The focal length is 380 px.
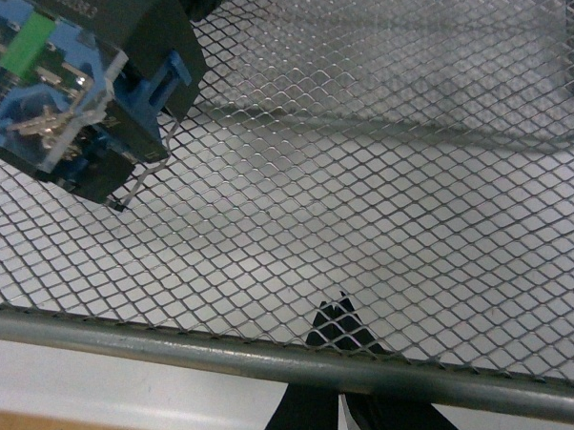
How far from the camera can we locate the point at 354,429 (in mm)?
76

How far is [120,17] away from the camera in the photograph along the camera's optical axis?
0.07 meters

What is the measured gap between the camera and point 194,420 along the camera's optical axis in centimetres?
15.9

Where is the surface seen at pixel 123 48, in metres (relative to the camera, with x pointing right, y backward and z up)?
(-0.032, -0.074, 0.032)

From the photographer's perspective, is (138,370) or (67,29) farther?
(138,370)

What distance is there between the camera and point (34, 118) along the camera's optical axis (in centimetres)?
7.4

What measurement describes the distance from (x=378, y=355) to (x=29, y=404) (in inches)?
6.78

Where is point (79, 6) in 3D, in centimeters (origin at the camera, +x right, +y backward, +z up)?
(-4.0, -7.4, 4.1)

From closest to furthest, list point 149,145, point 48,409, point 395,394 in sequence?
point 395,394
point 149,145
point 48,409

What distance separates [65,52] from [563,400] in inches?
4.40

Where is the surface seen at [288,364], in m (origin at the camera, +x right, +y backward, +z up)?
(0.000, -0.069, -0.028)

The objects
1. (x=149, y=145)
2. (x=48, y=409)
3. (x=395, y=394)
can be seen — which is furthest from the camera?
(x=48, y=409)

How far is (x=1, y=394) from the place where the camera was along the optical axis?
0.17m

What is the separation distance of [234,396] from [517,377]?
12.2 cm

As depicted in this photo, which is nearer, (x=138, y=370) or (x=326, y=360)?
(x=326, y=360)

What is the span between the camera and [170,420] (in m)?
0.16

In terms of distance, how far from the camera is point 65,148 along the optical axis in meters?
0.08

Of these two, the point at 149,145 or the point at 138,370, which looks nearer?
the point at 149,145

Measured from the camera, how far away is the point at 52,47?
74 mm

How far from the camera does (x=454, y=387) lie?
68mm

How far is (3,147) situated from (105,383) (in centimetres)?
13.0

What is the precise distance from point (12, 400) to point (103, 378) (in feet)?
0.14
